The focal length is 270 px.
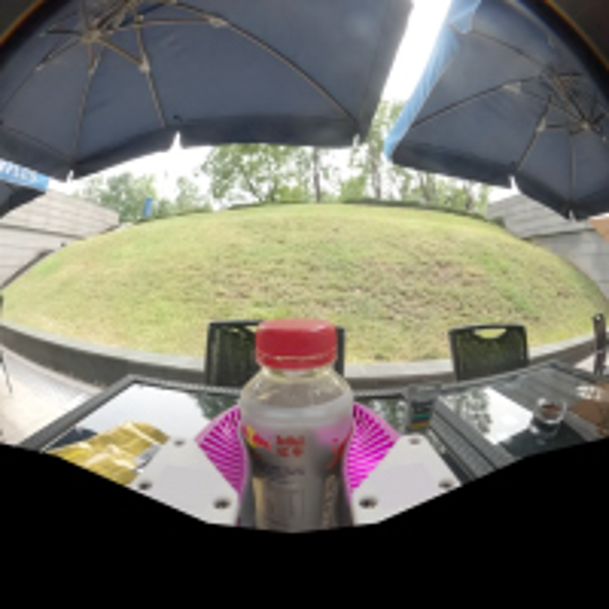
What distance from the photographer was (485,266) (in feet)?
12.550

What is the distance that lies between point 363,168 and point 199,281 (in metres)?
3.267

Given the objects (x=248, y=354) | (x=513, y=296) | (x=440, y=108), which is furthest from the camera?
(x=513, y=296)

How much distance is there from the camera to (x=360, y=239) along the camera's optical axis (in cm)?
406.9

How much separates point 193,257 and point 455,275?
13.148 ft

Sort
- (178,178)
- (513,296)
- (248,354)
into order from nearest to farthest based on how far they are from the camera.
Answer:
(248,354) < (513,296) < (178,178)

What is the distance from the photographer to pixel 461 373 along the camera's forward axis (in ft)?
2.619

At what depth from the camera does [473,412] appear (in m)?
0.490

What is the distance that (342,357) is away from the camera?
34.99 inches

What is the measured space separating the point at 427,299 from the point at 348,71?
294.5 cm

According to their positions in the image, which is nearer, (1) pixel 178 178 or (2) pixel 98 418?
(2) pixel 98 418

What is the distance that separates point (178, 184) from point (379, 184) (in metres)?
3.615

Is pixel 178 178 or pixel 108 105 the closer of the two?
pixel 108 105

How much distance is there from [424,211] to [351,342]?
11.198ft

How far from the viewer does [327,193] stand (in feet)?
13.835

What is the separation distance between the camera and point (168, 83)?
99.2 cm

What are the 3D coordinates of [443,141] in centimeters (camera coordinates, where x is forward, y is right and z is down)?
(139.2, 97.8, -110.5)

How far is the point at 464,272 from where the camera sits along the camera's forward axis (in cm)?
369.7

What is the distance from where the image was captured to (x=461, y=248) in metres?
4.078

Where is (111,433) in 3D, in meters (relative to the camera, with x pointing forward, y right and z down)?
(0.339, -0.345, 0.242)

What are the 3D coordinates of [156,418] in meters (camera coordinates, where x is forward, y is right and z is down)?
(0.450, -0.300, 0.240)

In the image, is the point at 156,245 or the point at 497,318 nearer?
the point at 497,318

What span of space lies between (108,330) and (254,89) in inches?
122.59
